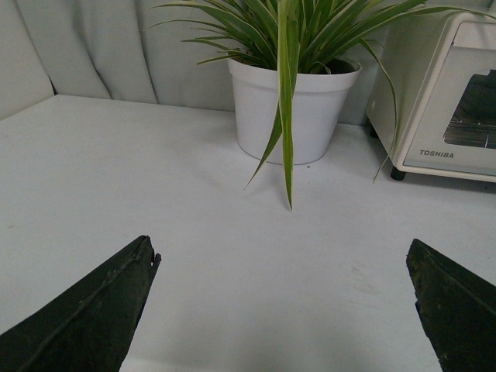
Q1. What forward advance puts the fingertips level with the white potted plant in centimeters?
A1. Close to 25.7 cm.

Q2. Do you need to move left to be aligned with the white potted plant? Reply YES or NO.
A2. NO

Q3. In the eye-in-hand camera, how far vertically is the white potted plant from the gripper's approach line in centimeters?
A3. 4.2 cm up in the tool frame.

